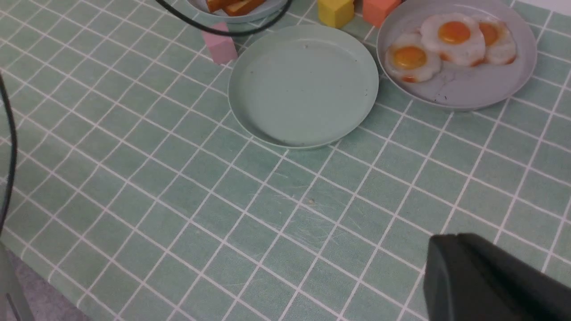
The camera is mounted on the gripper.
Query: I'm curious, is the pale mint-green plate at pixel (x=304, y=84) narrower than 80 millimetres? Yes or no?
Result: no
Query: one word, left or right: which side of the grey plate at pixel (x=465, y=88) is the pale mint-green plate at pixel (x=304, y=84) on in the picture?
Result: left
